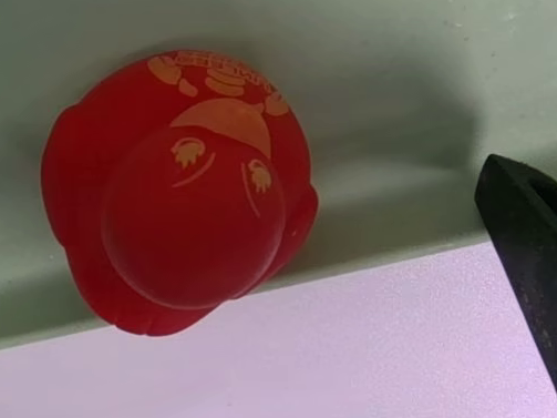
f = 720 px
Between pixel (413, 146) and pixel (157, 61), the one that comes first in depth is pixel (157, 61).
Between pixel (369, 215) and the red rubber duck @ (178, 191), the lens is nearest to the red rubber duck @ (178, 191).
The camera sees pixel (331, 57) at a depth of 13 centimeters.
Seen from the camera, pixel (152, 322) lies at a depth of 12 centimeters.
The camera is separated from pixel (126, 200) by 10 centimeters.
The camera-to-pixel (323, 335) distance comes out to 17 centimeters.
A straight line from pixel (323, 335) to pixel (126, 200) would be 8 centimeters long.
